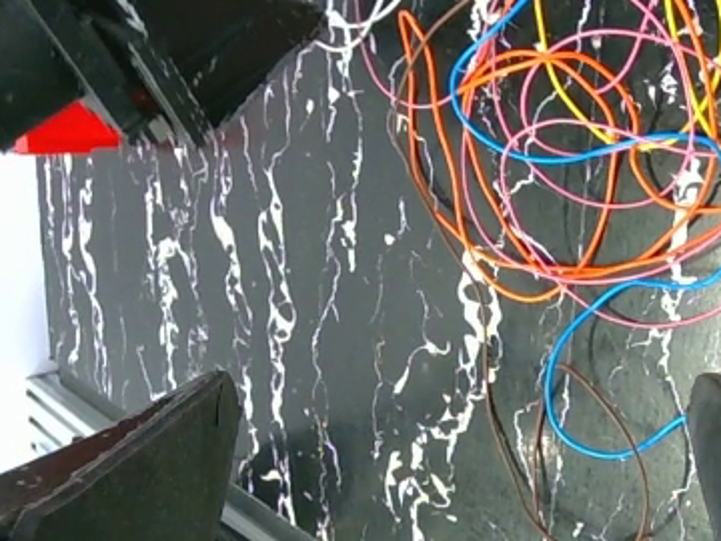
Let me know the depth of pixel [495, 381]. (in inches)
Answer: It's 13.8 in away.
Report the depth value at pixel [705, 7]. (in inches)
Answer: The depth is 10.0 in.
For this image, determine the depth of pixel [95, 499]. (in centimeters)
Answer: Its depth is about 9.6 cm.
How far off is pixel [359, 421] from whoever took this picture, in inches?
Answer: Its depth is about 17.0 in.
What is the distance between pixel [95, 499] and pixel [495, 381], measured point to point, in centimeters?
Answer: I get 27.2 cm.
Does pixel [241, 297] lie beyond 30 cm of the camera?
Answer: Yes.
